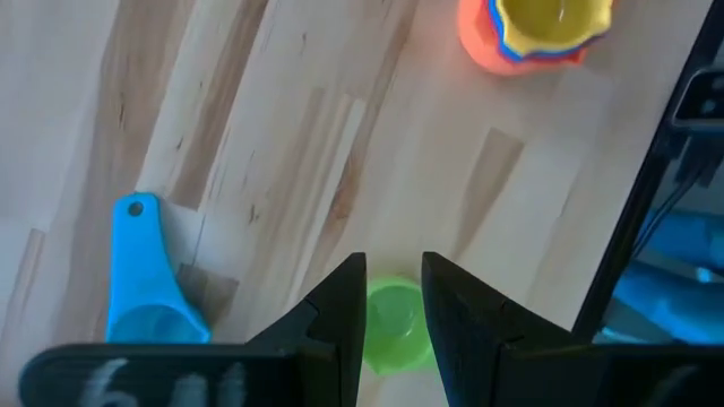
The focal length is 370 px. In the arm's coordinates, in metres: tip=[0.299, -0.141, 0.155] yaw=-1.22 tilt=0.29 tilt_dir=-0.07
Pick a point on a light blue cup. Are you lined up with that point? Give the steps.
Light blue cup: pixel (143, 282)
Where the gripper would land: (351, 213)
Error right in the image ≈ -0.139 m
Error up in the image ≈ -0.040 m
Image right, in the arm's axes = (cos(yaw), sin(yaw)) = (cos(-1.22), sin(-1.22)) = (0.344, -0.939)
Image up, in the arm's axes = (-sin(yaw), cos(yaw)) = (0.939, 0.344)
Move = error right · image right + error up · image up = -0.139 · (0.344, -0.939) + (-0.040) · (0.939, 0.344) = (-0.085, 0.117) m
Goal = tip + move = (0.299, -0.141) + (-0.085, 0.117) = (0.214, -0.024) m
Distance to move = √((-0.085)² + 0.117²) = 0.145 m
Lined up (within 0.02 m)? 0.145 ≥ 0.02, so no
